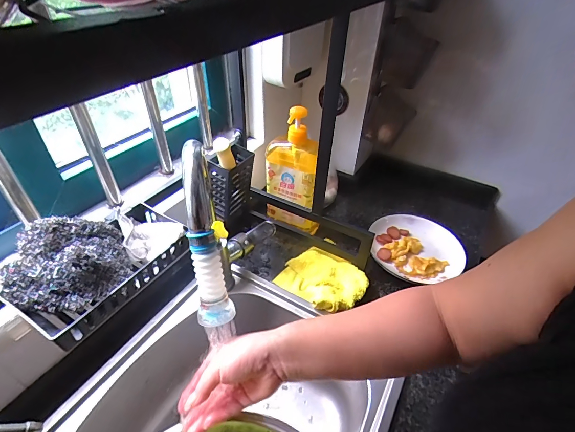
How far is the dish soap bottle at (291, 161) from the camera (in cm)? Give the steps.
Edges: (297, 104), (297, 228)
Real size ≈ 25.0 cm
Size in the image = 228 − 104 = 124 px
Focal length ≈ 320 px
Distance from the camera = focal length × real size ÷ size in the image = 320 × 25.0 ÷ 124 = 64.5 cm
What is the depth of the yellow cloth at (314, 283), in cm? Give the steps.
Edges: (290, 260), (358, 301)
Real size ≈ 15.4 cm
Size in the image = √((358 − 290)² + (301 − 260)²) = 79 px
Distance from the camera = focal length × real size ÷ size in the image = 320 × 15.4 ÷ 79 = 62.4 cm
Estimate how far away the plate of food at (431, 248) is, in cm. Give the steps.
Edges: (368, 230), (466, 263)
Real size ≈ 22.1 cm
Size in the image = √((466 − 368)² + (263 − 230)²) = 103 px
Distance from the camera = focal length × real size ÷ size in the image = 320 × 22.1 ÷ 103 = 68.7 cm
